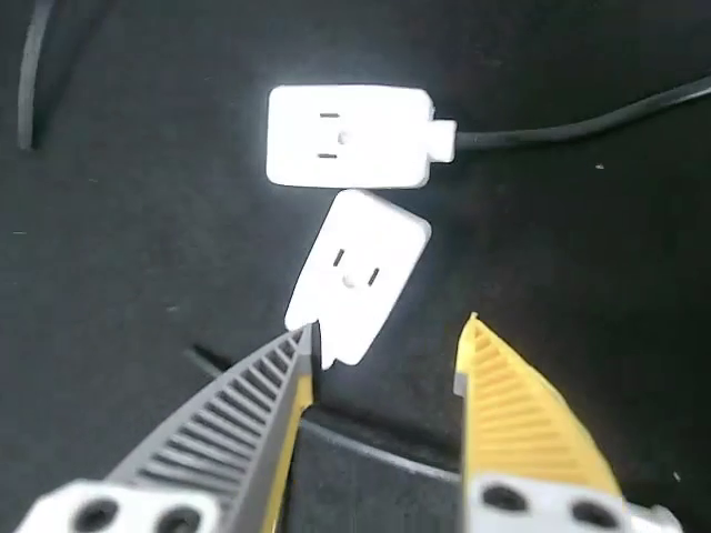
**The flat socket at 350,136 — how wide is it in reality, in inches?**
1.2 inches

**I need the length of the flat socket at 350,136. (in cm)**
5.9 centimetres

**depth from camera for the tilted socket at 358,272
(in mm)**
153 millimetres

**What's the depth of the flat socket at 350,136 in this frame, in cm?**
15.4 centimetres

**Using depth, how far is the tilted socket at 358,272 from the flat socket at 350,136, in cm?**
4.2 centimetres

